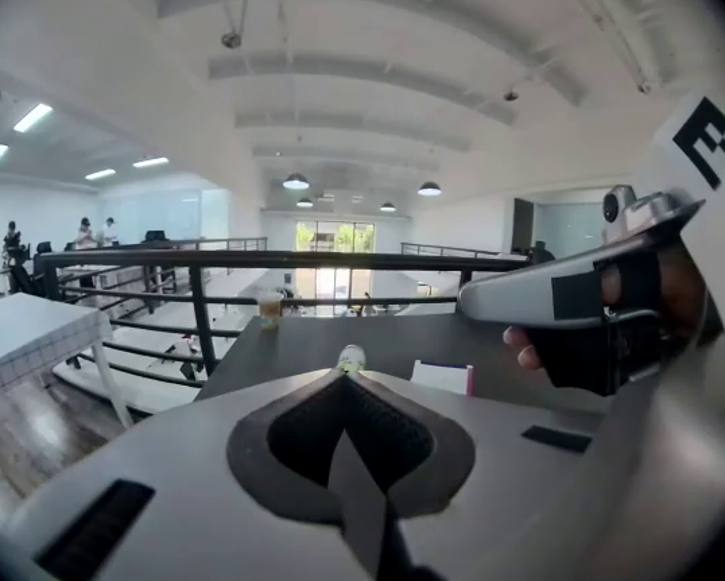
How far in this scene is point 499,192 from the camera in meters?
3.824

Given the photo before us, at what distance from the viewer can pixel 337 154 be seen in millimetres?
4800

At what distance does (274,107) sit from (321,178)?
297.8 cm

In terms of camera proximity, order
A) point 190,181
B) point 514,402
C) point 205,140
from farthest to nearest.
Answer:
point 190,181 > point 205,140 > point 514,402

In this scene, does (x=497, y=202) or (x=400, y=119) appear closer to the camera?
(x=400, y=119)

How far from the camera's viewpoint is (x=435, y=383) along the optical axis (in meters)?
0.418

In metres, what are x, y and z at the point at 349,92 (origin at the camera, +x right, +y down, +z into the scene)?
(-0.154, -3.550, 2.696)

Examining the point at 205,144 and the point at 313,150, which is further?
the point at 313,150

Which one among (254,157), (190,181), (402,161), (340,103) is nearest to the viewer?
(340,103)

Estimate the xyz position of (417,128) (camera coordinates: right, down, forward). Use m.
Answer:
(1.351, -3.714, 3.857)

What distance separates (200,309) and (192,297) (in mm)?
72

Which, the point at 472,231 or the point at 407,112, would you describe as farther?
the point at 472,231

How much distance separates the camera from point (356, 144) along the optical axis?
4.512m

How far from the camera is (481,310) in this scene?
10.6 centimetres

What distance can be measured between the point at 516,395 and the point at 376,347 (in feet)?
1.371

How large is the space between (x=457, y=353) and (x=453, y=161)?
20.158 feet

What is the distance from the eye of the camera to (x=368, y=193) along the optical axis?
21.157 feet

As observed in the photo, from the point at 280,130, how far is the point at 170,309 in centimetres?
435.1

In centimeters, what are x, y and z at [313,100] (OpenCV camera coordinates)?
(-86.9, -360.1, 285.0)

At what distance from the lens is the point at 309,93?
2649 millimetres

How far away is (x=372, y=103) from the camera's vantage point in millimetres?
3025

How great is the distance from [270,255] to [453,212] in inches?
230.04

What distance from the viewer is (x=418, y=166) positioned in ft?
17.489
